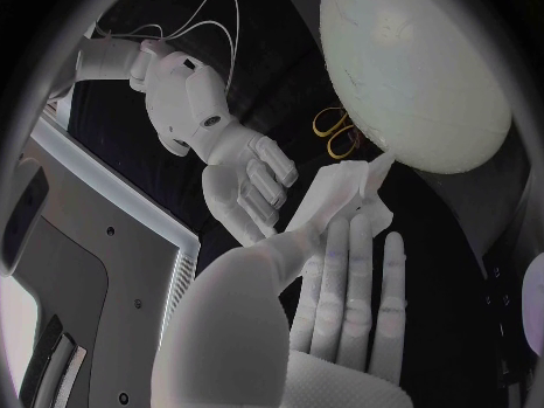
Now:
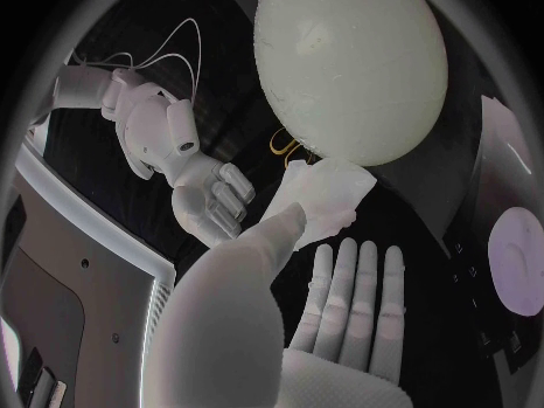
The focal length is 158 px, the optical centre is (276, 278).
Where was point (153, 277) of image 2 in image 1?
[178, 248]
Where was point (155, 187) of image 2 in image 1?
[185, 159]
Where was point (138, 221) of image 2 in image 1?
[165, 192]
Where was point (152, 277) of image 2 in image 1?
[177, 248]
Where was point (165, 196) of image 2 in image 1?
[193, 169]
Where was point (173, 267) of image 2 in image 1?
[197, 239]
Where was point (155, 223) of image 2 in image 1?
[182, 195]
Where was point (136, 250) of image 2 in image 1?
[161, 220]
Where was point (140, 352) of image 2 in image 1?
[160, 319]
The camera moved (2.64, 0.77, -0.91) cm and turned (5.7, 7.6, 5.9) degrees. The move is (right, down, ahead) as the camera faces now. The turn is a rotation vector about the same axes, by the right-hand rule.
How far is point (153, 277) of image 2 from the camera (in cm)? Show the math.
Same point in image 1: (178, 248)
Lens distortion: too large to triangulate
Depth by eye ≈ 128.0 cm
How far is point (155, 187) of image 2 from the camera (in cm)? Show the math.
Same point in image 1: (185, 159)
Lens distortion: too large to triangulate
Depth by eye ≈ 96.1 cm
